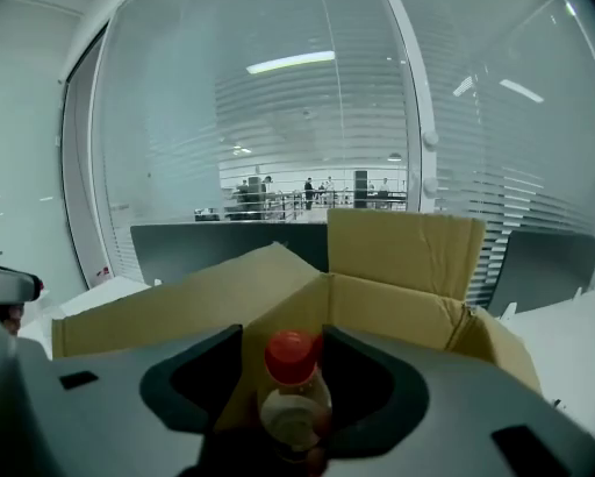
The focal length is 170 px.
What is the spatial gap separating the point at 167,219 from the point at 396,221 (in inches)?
25.47

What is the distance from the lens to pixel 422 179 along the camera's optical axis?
308mm

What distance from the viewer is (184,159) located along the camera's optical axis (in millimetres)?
442

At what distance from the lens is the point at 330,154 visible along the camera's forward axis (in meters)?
0.37

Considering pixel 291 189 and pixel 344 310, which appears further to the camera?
pixel 291 189

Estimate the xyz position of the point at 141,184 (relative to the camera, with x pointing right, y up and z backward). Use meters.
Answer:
(-0.580, 0.207, -0.491)

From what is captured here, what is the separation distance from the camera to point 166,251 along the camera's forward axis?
1.475ft

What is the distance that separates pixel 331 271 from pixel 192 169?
48.6cm

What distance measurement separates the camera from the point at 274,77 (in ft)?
1.09

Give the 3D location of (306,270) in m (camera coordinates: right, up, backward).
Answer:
(0.012, -0.044, -0.241)

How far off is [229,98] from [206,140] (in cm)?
13.2

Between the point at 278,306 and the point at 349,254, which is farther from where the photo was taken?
the point at 349,254

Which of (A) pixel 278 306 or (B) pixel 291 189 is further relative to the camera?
(B) pixel 291 189

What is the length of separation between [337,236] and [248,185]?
0.31 m

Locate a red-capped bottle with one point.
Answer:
(295, 403)

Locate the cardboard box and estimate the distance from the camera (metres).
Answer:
(403, 251), 0.176 metres

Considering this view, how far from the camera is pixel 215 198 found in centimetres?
45.9

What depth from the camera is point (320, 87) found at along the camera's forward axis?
325 mm

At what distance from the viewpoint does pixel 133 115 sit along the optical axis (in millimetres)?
413
